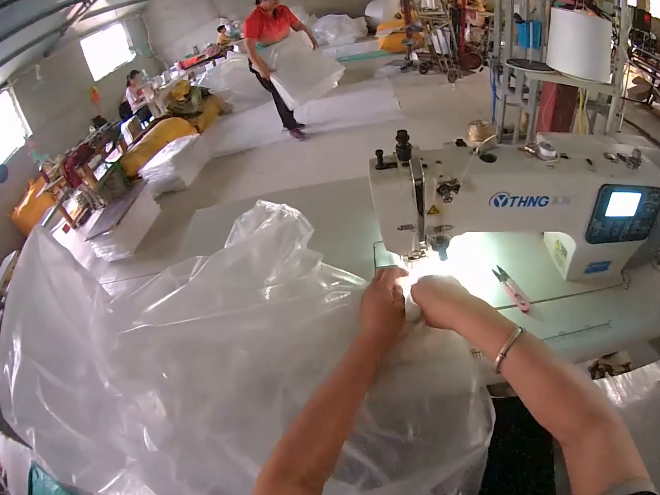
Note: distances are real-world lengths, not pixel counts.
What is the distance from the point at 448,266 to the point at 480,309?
0.163 m

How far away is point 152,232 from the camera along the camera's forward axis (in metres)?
2.161

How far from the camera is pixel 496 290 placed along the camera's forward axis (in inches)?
17.31

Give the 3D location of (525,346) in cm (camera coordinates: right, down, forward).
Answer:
(20.9, 10.6, 27.7)

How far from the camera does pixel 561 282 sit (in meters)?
0.410

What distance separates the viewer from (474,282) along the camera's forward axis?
1.518 ft

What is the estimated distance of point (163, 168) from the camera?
2282 mm

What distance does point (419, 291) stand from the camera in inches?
16.68

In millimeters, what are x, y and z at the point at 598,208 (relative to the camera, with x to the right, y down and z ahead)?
(347, -61, 297)

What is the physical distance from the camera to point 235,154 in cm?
237.8

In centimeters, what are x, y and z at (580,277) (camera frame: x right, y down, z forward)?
(41.7, 4.5, 40.1)

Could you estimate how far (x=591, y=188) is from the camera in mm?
293

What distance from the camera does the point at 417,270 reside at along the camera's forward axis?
1.659 feet

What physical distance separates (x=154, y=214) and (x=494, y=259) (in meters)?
2.451
